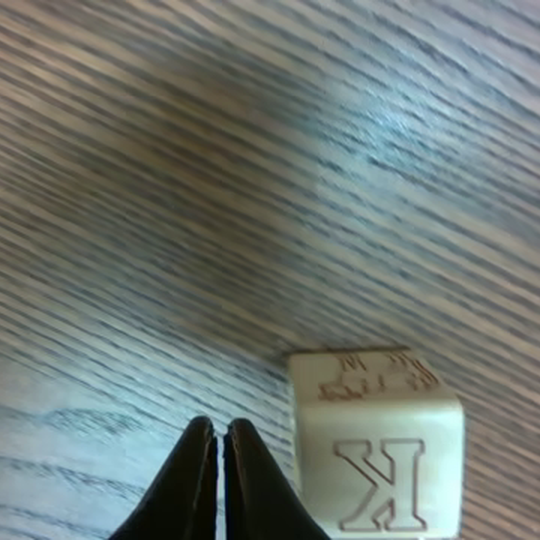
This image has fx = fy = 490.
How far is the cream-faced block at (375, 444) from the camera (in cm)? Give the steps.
Physical size ≈ 3.1 cm
Edges: (296, 444), (464, 444)
Size in pixels = 464 - 296 = 168 px
Distance from the camera = focal length * physical size / size in pixels = 490 * 3.1 / 168 = 9.0 cm
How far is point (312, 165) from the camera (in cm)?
11.0
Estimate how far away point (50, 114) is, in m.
0.113
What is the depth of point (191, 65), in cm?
10.8
